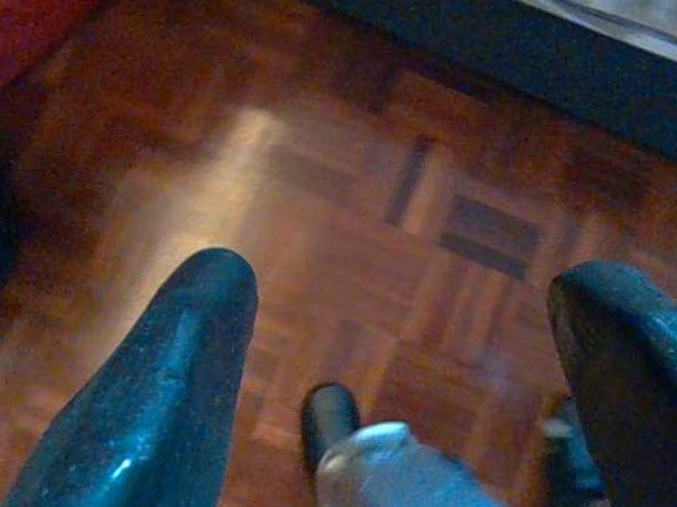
(1) Is the gap between the camera and the parquet floor @ (334, 174) smaller than 0.9 metres? Reply YES or NO.
Solution: YES.
(2) The parquet floor @ (334, 174) is how far from pixel (226, 428)? Use m. Round it.
Solution: 0.60 metres.
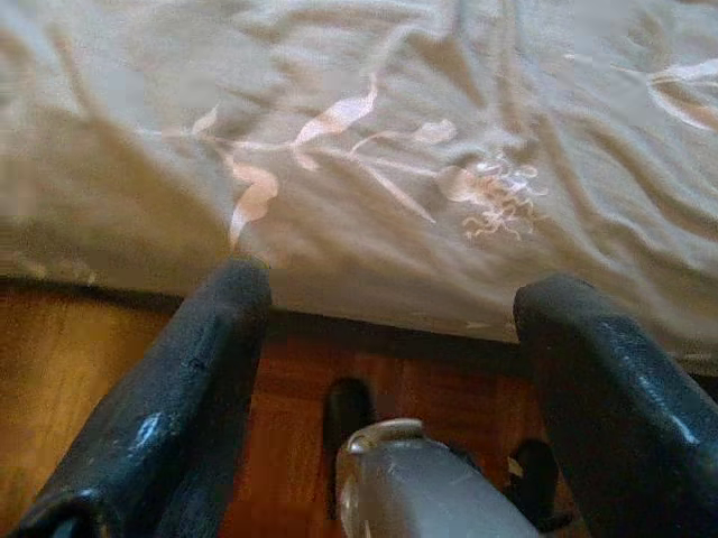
(3) Is the gap between the camera and pixel (329, 107) smaller than 0.17 metres? Reply YES or NO.
Solution: NO.
(4) The sheet @ (426, 135) is how far from the wooden floor @ (67, 371)? Use m. Round it.
Solution: 0.65 metres.
